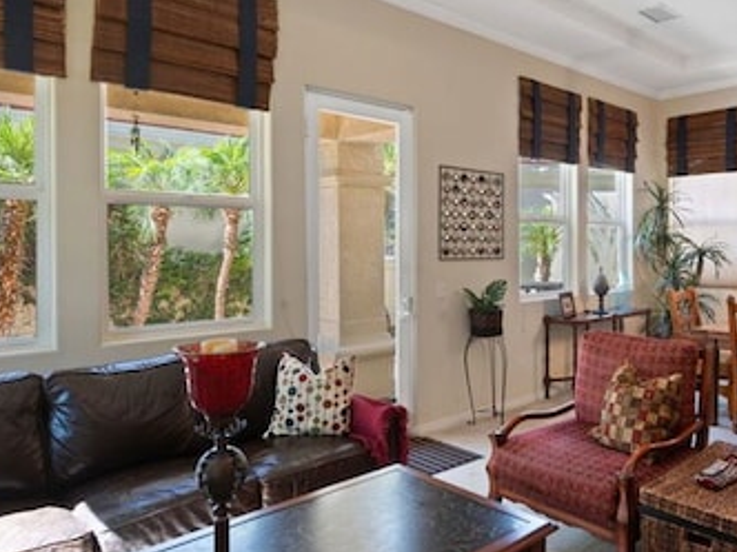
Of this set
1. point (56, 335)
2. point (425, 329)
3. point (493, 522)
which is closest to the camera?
point (493, 522)

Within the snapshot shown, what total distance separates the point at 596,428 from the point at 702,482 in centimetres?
70

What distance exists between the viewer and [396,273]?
4522mm

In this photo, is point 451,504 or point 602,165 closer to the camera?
point 451,504

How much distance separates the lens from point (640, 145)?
20.3ft

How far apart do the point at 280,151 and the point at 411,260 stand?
121cm

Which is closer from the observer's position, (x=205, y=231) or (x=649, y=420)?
(x=649, y=420)

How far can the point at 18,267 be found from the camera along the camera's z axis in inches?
126

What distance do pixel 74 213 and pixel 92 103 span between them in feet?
1.77

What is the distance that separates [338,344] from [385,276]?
598mm

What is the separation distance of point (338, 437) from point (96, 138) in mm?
1865

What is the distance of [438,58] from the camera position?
4518 millimetres

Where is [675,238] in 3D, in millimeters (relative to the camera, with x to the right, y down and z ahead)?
(3215, -392, 6035)

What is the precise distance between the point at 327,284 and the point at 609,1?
9.86ft

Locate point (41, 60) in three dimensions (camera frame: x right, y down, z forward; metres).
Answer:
(-1.43, -0.97, 3.07)

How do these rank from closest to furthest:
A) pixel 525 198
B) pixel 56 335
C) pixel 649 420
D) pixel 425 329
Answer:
pixel 649 420
pixel 56 335
pixel 425 329
pixel 525 198

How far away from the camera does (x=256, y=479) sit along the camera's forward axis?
9.03ft

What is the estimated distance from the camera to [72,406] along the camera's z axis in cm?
287

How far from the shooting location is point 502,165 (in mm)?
4995

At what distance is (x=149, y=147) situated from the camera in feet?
11.5

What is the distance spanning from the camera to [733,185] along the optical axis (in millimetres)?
5784

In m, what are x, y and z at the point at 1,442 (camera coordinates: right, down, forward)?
(-1.38, 0.64, 2.73)
